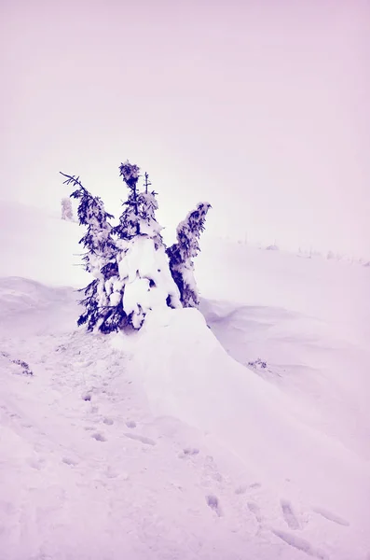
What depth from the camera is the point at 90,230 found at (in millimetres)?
11484

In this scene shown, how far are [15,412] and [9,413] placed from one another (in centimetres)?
16

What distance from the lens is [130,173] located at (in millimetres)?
10875

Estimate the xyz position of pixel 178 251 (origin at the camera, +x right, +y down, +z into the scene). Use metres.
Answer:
(-0.27, -1.16, 12.36)

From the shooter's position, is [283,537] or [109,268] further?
[109,268]

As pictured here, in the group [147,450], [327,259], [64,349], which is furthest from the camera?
[327,259]

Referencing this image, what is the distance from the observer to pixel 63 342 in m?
10.6

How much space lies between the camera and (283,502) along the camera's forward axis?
4.38 meters

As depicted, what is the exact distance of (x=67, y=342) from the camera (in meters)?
10.5

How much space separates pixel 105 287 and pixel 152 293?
87.8 inches

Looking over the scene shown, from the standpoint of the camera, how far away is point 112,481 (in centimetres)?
402

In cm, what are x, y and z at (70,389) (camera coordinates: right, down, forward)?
(-262, 251, 694)

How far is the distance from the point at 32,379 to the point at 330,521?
635 cm

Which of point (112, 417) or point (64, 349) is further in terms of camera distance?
point (64, 349)

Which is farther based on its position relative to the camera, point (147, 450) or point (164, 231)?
point (164, 231)

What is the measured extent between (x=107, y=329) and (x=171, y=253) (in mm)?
4077

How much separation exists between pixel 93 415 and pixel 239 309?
30.5ft

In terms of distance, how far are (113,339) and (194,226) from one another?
5.36 metres

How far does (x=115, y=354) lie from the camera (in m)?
8.77

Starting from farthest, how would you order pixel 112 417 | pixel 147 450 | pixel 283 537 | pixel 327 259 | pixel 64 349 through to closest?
pixel 327 259 → pixel 64 349 → pixel 112 417 → pixel 147 450 → pixel 283 537

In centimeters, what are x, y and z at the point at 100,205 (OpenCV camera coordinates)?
(-326, -285, 1167)

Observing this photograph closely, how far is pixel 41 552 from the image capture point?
2.62 m

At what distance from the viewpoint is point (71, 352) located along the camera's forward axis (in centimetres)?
951
